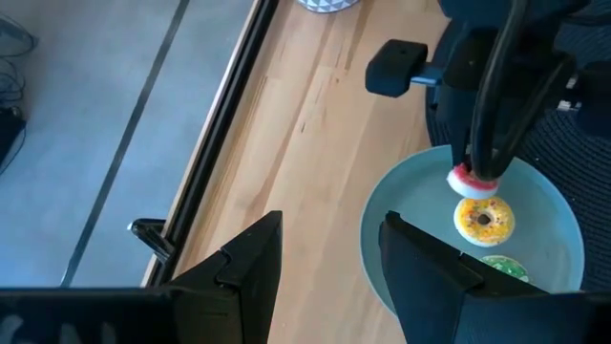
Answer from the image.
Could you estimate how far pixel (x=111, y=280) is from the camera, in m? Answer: It's roughly 1.776 meters from the lens.
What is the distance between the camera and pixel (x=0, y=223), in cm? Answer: Around 218.0 centimeters.
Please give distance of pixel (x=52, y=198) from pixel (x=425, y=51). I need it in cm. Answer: I get 259.1 centimeters.
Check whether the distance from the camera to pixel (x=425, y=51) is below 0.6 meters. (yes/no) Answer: yes
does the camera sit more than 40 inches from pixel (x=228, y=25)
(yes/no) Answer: yes
